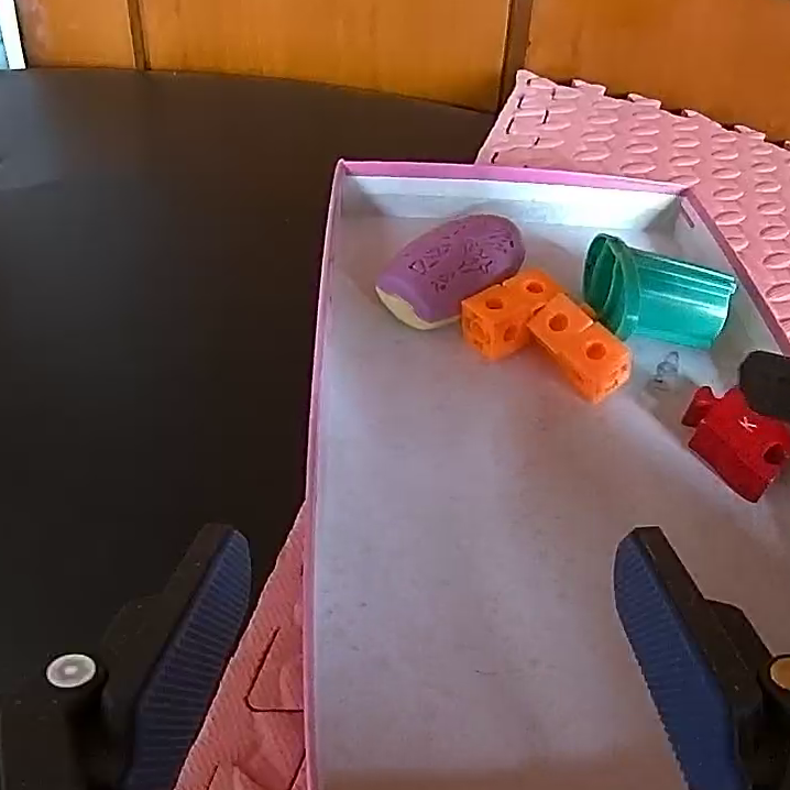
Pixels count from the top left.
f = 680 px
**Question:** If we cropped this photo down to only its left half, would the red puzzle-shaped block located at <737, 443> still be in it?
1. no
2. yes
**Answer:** 1

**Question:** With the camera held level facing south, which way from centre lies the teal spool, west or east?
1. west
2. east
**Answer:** 1

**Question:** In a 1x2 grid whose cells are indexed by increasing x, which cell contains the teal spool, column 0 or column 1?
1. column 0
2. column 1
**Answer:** 2

